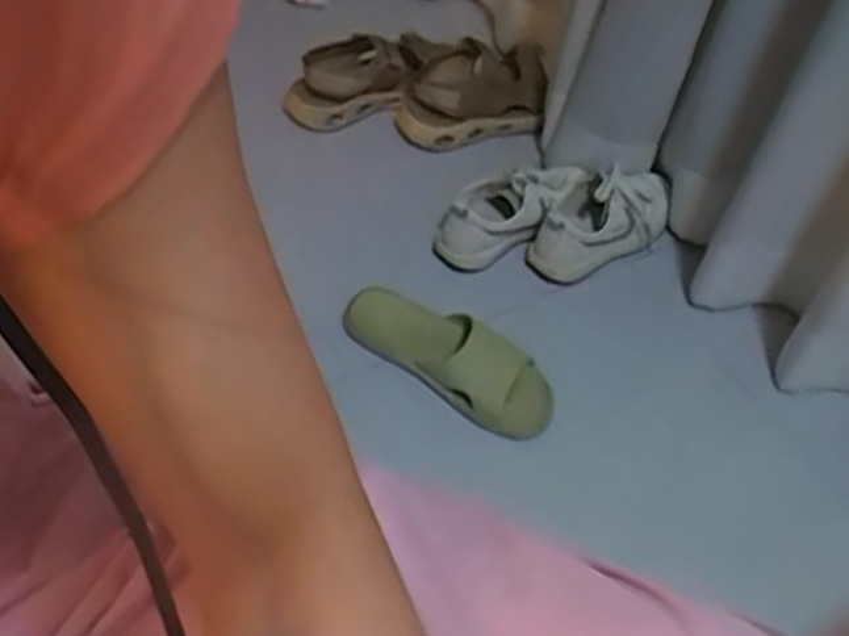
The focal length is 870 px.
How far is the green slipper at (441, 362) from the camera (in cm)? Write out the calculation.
Edges: (357, 291), (548, 421)
True span parallel to the image plane ≈ 24.3 cm
Span in pixels = √((548 - 357)² + (421 - 291)²) = 231 px
Distance = focal length · true span / span in pixels = 870 · 24.3 / 231 = 91.5 cm
